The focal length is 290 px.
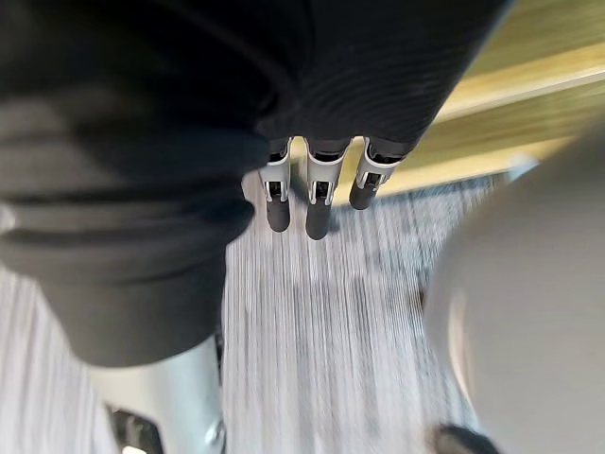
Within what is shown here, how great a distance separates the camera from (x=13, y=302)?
3.241 feet

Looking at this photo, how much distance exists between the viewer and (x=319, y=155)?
4.61 inches

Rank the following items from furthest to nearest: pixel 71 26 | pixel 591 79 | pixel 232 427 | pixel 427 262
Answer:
1. pixel 232 427
2. pixel 427 262
3. pixel 591 79
4. pixel 71 26

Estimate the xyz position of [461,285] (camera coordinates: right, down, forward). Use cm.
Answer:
(10.4, 2.9, 17.8)

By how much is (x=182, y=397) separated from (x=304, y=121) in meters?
0.069

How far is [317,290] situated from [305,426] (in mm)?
257

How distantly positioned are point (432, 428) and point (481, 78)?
1.698 ft

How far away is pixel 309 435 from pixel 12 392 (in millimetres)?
1016

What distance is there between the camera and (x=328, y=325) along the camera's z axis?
569 millimetres

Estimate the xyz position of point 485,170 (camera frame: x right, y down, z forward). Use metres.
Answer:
(0.293, -0.104, 0.439)

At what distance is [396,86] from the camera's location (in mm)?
61

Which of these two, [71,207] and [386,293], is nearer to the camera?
[71,207]

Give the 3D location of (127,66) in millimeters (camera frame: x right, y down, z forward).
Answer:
(-24, -24, 40)

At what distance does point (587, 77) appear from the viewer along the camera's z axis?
25.8cm

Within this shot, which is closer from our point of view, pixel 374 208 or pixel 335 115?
pixel 335 115

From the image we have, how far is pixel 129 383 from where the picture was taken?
5.7 centimetres

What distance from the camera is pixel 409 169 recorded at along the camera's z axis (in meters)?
0.462

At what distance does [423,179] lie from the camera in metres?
0.465

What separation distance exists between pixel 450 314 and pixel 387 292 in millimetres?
367

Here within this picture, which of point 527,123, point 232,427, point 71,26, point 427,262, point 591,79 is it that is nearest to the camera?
point 71,26

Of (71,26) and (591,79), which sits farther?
(591,79)

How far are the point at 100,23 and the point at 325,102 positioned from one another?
4.2 cm

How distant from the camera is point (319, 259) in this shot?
1.978 ft
